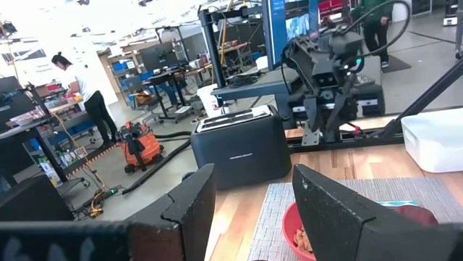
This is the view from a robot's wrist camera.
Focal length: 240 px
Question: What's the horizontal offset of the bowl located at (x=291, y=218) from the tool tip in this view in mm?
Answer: 91 right

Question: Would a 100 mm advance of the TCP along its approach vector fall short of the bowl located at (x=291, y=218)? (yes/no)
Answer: Yes.

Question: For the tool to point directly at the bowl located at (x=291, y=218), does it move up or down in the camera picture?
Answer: down

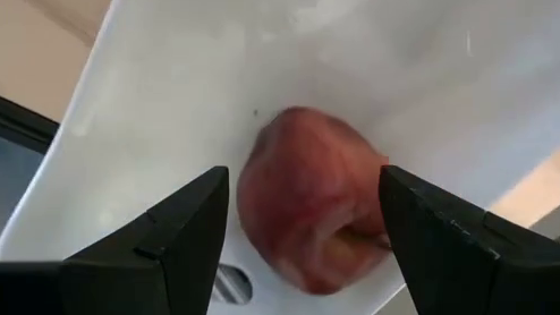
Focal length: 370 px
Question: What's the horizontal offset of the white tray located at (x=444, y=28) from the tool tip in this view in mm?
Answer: 68 right

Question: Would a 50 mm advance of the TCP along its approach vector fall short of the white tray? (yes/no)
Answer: Yes.

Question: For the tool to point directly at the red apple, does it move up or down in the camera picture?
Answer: down

